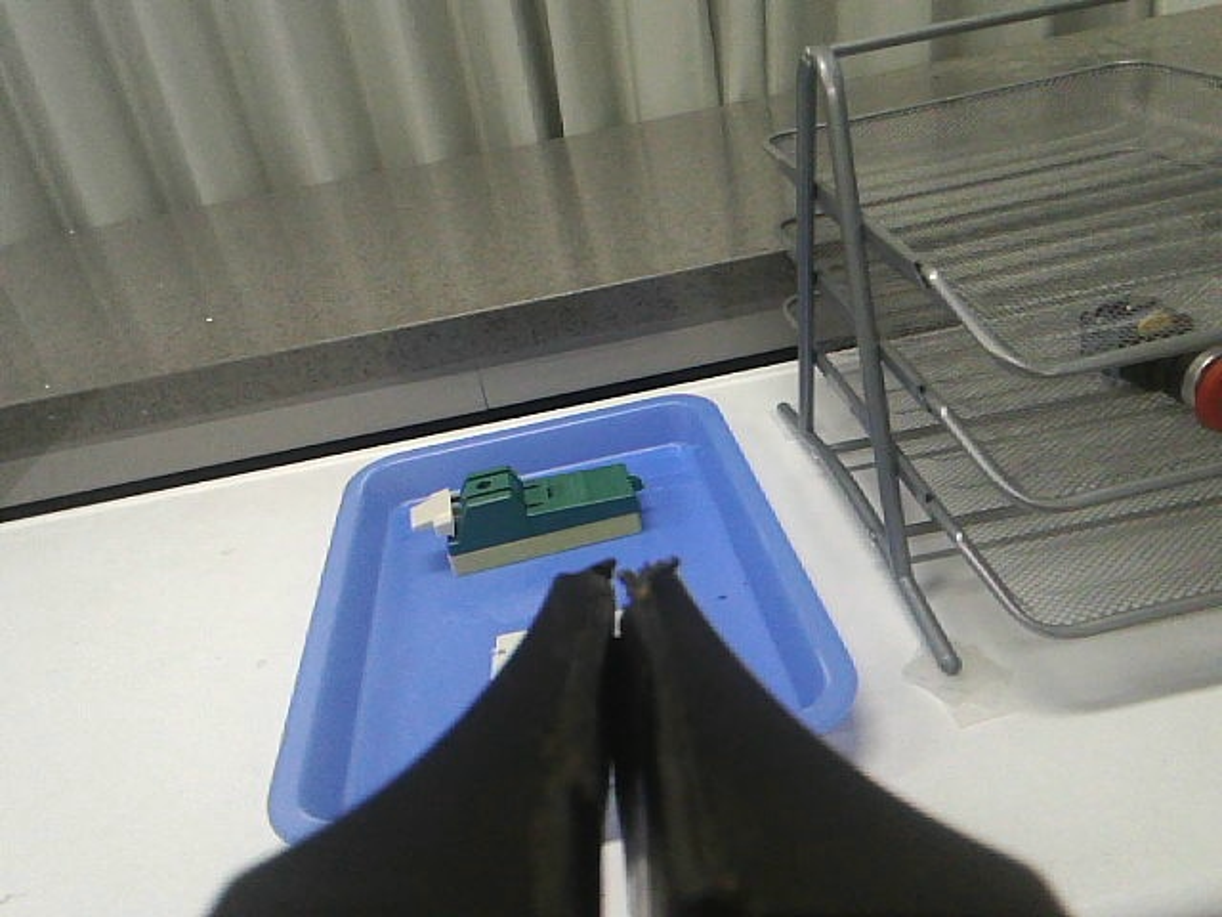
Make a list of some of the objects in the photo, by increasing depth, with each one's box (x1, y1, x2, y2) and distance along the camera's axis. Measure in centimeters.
white plastic part: [491, 630, 527, 678], 45.1 cm
metal wire rack: [769, 0, 1222, 672], 46.3 cm
blue tray: [269, 395, 855, 842], 51.9 cm
green plastic part: [447, 462, 643, 573], 55.6 cm
white plastic part: [411, 489, 454, 537], 56.5 cm

